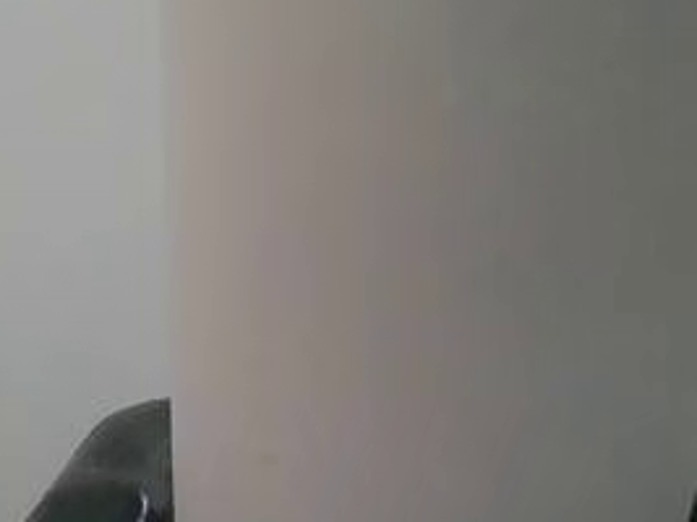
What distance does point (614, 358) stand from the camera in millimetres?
56

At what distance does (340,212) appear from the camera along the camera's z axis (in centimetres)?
5.5

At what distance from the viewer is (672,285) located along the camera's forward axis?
2.20 inches

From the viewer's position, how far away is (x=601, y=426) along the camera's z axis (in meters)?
0.057

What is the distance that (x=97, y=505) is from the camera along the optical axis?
6.8 cm

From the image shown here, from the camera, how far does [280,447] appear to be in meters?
0.058

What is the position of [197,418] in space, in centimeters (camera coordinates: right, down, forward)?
(-0.9, 0.9, 6.1)

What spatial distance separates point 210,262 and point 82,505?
0.84 inches

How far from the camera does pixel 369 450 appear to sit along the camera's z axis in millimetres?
56

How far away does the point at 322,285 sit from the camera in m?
0.055

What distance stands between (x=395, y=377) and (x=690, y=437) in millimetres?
18

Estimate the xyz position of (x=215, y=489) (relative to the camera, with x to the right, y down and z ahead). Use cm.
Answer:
(-0.8, 1.3, 6.1)

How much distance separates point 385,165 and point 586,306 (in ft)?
0.041

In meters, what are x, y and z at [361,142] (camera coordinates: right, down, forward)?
(0.001, -0.006, 0.054)

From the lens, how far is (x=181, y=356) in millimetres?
62
